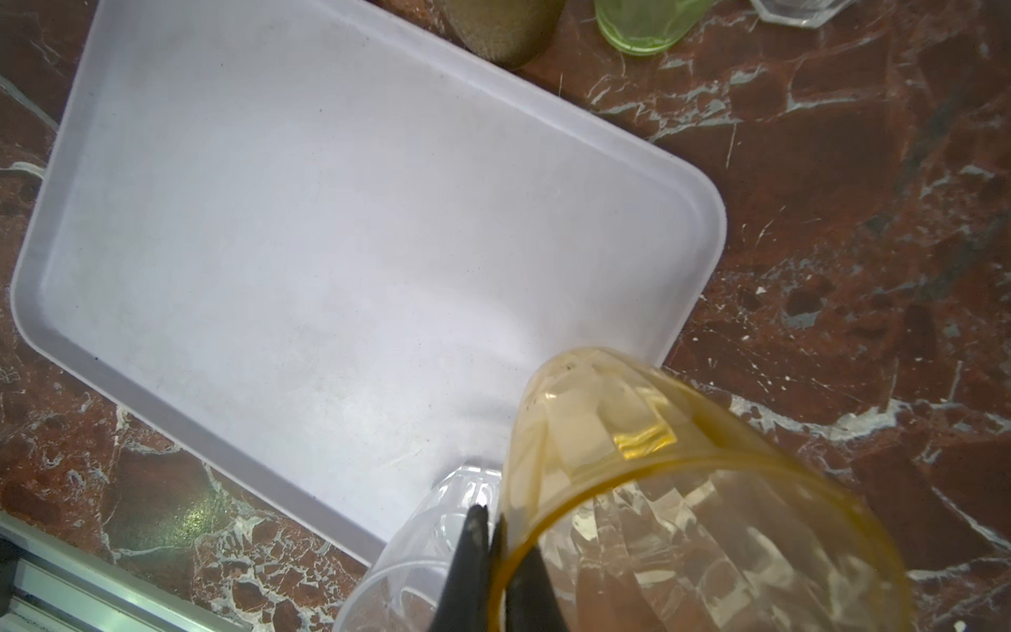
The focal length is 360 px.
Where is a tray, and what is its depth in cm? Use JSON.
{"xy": [335, 227], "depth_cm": 21.6}
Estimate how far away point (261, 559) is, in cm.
24.0
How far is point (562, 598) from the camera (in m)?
0.099
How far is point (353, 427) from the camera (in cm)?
22.3
